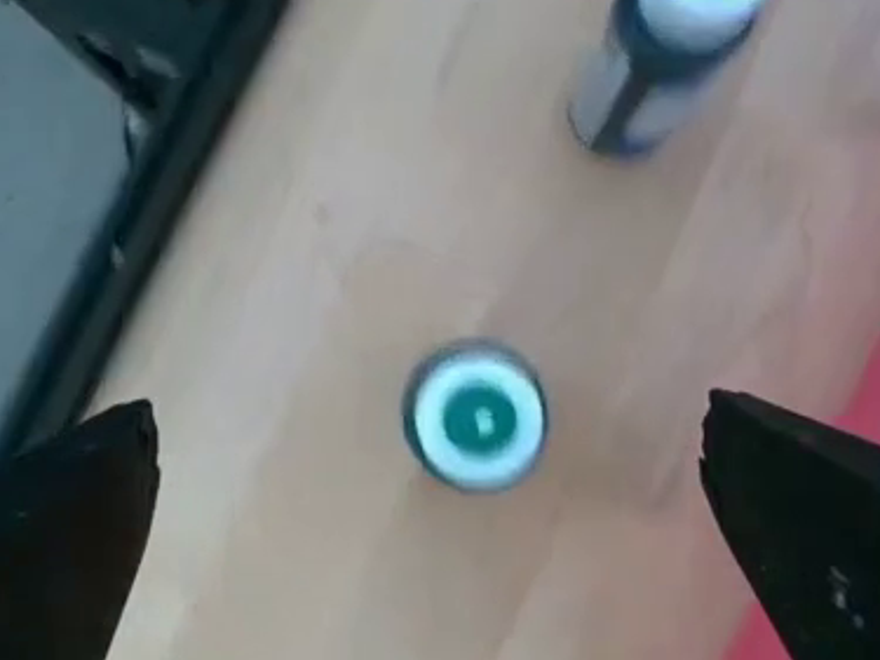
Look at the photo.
Q1. Quick one: lateral offset from the jaws to the upright green-topped bottle at [477, 419]? In mm, please. Roughly is fine.
A1. 14 right

Q2. How far in front of the tool tip does the upright green-topped bottle at [477, 419] sit along the gripper's pointing direction, ignoring sideways offset? In mm, please. Roughly is fine. Number only.
A2. 37

Q3. Please tell me if, in the camera image, the end effector must shift up or down to be aimed at the upright green-topped bottle at [477, 419].
A3. down

